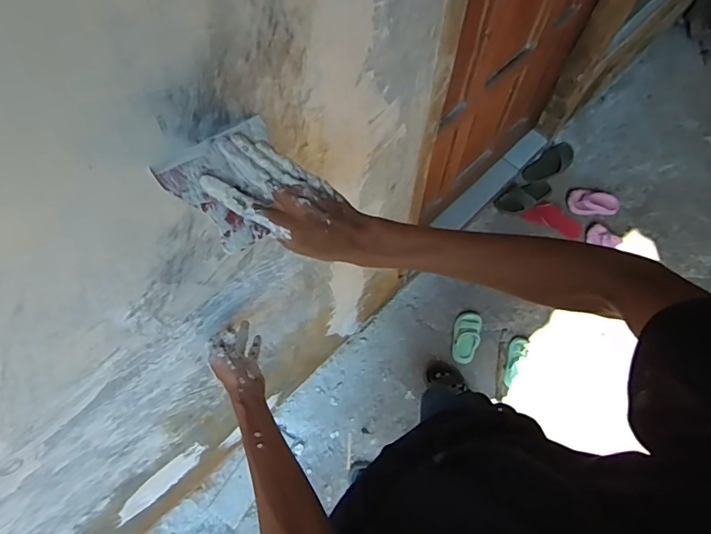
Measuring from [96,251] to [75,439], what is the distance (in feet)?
1.233

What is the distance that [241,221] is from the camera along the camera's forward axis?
45.5cm

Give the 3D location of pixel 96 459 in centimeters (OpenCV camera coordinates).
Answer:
(-42.0, 31.1, 78.6)

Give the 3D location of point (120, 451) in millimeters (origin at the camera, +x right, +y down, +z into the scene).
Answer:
(-404, 318, 835)

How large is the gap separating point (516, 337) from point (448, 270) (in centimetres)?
126.4

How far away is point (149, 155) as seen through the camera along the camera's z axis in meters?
0.420

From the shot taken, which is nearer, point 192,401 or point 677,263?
point 192,401

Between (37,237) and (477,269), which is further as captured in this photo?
(477,269)

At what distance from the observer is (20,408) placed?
53.8 cm

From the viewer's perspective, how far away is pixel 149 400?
30.42 inches

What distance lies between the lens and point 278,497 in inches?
20.28

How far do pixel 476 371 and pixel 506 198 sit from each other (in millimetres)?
634

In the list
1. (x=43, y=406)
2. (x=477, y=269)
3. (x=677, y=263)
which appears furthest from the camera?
(x=677, y=263)

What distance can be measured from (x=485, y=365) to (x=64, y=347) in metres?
1.350

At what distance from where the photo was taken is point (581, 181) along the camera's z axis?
6.158 feet

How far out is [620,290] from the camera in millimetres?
436

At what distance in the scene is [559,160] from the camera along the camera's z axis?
6.085 feet

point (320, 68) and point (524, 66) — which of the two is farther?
point (524, 66)

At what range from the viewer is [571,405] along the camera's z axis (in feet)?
4.911

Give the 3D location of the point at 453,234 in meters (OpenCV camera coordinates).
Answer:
(0.100, -0.033, 0.496)

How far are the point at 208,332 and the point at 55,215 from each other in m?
0.382

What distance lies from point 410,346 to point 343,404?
293mm

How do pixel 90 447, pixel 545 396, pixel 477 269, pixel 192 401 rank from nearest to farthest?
pixel 477 269
pixel 90 447
pixel 192 401
pixel 545 396
